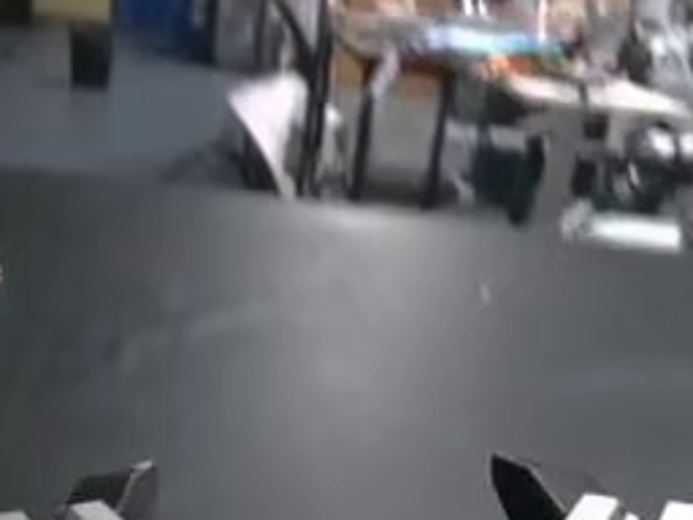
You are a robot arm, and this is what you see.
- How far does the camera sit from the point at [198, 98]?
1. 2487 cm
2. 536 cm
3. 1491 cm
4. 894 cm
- 2
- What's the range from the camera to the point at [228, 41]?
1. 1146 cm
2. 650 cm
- 2
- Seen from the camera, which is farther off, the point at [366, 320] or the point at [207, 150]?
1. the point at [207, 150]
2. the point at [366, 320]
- 1
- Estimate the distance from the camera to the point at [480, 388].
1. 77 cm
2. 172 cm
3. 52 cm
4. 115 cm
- 3
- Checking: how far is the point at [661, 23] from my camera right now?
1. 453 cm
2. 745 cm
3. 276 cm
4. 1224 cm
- 3
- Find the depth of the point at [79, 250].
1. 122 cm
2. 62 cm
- 2
